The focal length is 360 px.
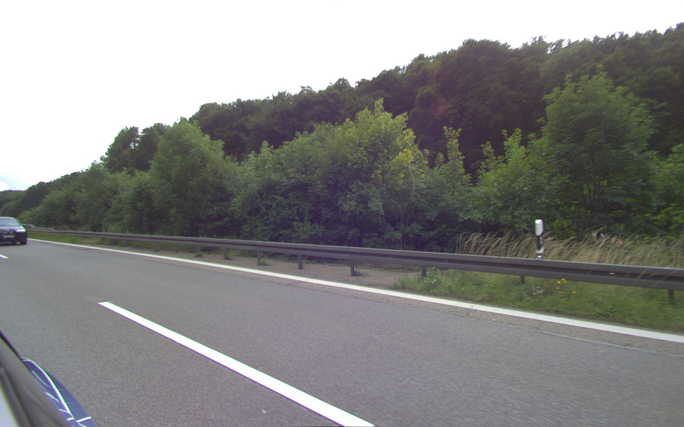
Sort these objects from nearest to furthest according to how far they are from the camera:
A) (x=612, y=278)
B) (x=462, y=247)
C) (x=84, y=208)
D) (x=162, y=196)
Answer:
(x=612, y=278) → (x=462, y=247) → (x=162, y=196) → (x=84, y=208)

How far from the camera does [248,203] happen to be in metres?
15.6

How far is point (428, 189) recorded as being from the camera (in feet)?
45.7

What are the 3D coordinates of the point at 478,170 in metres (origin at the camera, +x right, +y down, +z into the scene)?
(5.68, -1.63, 14.23)

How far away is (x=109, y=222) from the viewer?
958 inches

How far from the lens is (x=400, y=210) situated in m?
12.8

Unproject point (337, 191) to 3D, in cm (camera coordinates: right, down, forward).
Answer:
(4, -76, 1350)

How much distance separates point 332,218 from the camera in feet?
45.6

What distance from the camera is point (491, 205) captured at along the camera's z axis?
12.6 meters

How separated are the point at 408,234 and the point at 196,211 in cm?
1045

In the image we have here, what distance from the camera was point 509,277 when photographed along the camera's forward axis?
268 inches

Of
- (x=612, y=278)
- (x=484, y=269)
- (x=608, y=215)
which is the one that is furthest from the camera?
(x=608, y=215)

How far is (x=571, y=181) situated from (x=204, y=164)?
1668 cm

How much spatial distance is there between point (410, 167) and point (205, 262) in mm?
7963

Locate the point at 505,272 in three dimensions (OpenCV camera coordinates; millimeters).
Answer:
(3009, 1037, 6337)

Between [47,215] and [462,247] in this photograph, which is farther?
[47,215]

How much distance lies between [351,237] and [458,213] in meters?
4.01

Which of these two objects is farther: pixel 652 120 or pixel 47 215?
pixel 47 215

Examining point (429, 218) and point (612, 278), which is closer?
point (612, 278)

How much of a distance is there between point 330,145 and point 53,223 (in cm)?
3247

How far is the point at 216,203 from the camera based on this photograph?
17.3 meters

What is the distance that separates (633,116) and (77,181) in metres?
38.7

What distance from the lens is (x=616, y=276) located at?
532 cm
